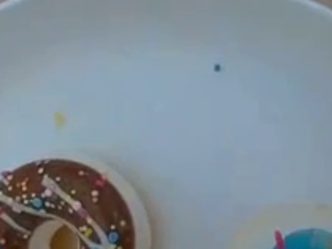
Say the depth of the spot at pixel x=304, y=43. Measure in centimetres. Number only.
12.9

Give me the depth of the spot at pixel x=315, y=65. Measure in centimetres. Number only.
13.0

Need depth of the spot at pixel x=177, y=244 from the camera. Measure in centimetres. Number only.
14.4

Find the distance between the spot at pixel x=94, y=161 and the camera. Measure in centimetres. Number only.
15.1

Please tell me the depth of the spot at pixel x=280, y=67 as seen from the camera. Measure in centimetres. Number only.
13.6

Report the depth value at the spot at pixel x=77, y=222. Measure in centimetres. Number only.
13.2

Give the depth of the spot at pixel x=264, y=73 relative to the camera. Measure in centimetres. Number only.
13.9

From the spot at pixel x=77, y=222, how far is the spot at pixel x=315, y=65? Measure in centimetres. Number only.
7.3

